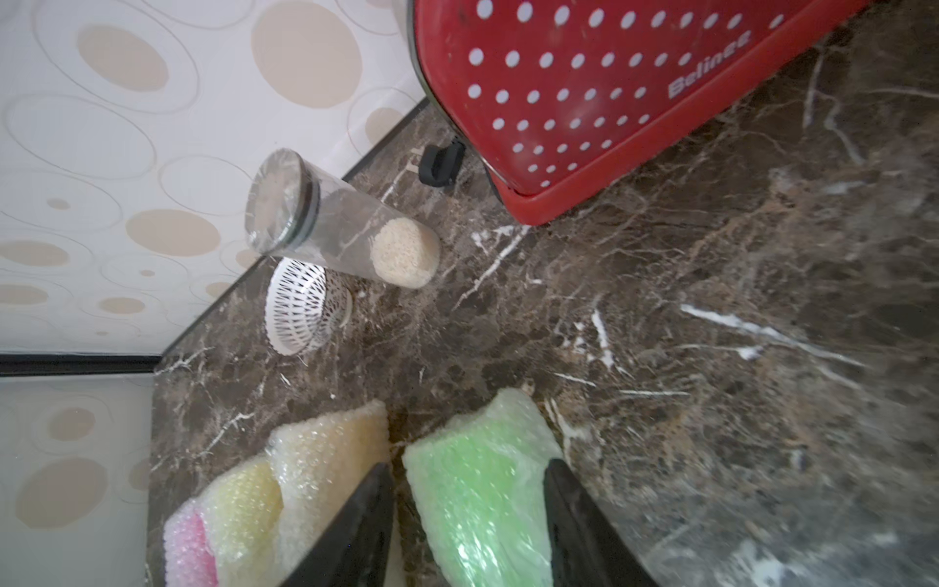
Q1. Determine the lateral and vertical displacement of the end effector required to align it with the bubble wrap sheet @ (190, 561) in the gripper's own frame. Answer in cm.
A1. left by 29.2 cm, down by 30.2 cm

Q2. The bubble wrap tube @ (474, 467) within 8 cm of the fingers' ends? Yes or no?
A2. no

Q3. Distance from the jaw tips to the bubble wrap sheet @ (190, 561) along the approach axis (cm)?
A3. 12.5 cm

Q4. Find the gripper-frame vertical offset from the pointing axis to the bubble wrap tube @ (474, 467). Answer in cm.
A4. down by 8.7 cm

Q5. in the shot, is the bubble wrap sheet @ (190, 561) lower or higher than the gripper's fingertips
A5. lower

